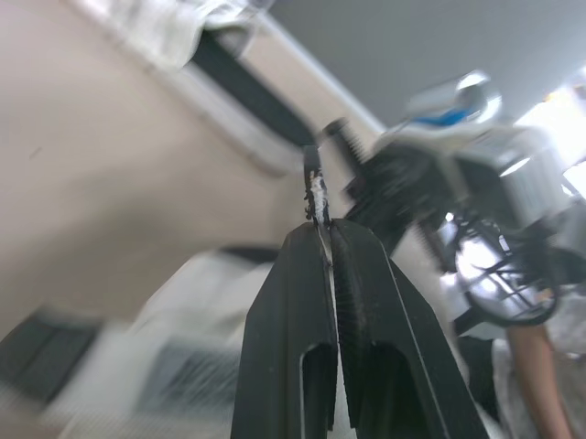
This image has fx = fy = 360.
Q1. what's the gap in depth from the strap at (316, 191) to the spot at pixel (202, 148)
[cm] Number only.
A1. 13.5

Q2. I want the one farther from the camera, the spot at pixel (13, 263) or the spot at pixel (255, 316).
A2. spot at pixel (13, 263)

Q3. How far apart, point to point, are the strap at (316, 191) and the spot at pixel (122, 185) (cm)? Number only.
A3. 10.9

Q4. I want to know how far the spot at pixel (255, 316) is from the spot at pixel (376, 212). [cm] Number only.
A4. 16.3

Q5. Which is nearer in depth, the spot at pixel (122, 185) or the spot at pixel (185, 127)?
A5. spot at pixel (122, 185)

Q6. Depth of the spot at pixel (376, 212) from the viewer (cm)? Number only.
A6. 21.6

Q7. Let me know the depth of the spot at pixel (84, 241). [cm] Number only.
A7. 13.2

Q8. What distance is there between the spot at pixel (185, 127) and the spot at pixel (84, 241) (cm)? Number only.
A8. 12.4

